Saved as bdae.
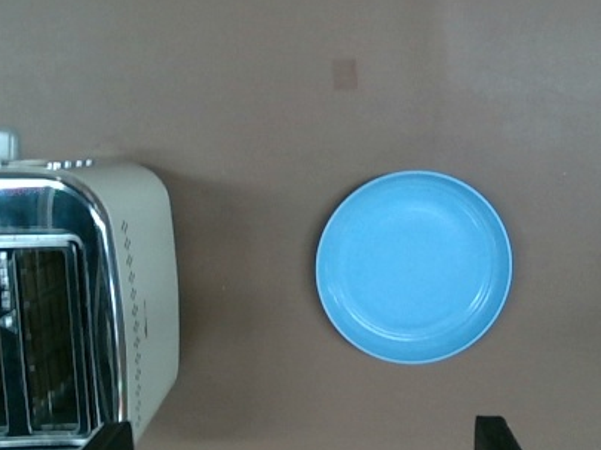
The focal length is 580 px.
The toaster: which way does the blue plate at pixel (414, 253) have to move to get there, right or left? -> Left
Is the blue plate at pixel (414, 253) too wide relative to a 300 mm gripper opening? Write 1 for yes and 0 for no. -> 0
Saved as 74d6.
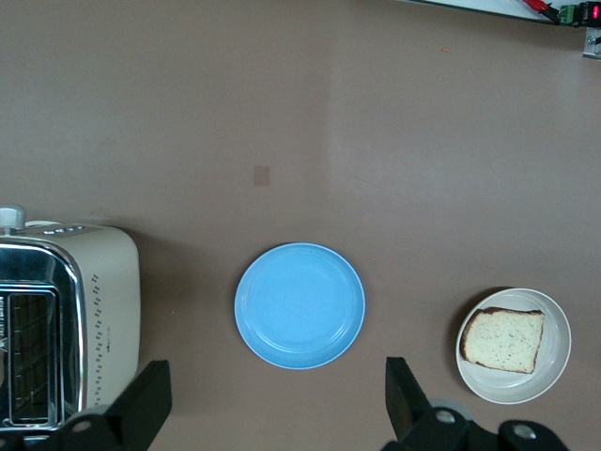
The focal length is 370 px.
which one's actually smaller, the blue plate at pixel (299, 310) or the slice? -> The slice
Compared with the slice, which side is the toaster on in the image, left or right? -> Left
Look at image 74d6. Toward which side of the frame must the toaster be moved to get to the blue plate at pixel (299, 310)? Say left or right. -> Right
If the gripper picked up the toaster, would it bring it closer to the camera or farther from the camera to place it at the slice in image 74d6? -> Farther
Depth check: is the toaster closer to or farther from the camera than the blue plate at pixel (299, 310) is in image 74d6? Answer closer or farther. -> Closer
